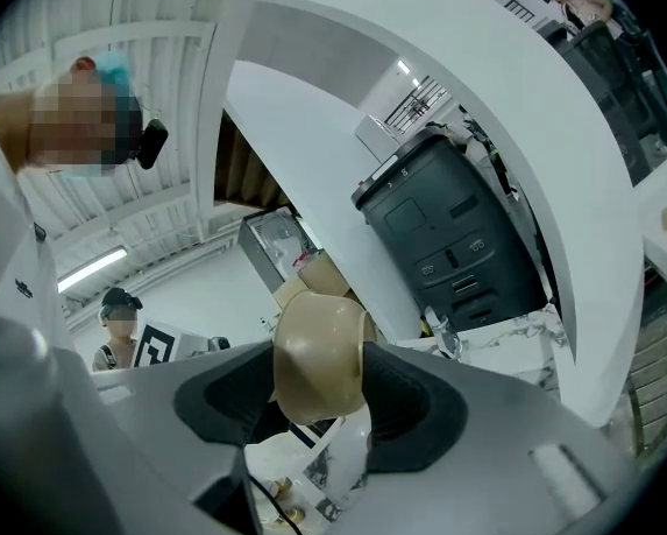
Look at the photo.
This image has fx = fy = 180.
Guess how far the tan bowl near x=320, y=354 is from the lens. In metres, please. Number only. 0.094
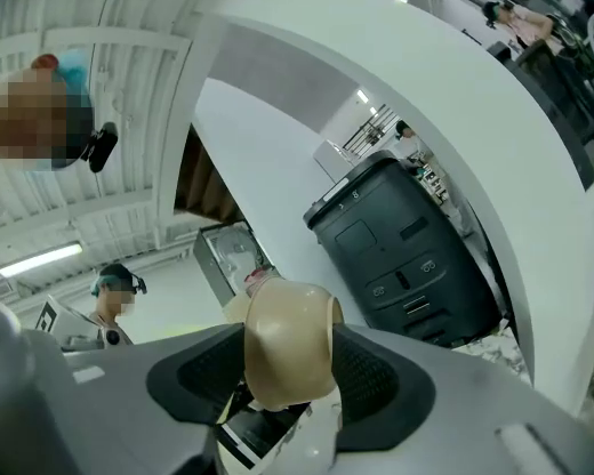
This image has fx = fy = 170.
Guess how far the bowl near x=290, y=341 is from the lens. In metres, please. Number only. 0.090
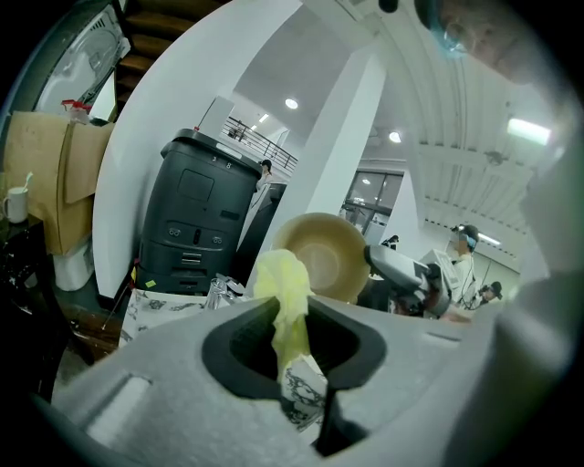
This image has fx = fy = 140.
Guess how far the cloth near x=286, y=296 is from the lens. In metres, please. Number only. 0.100
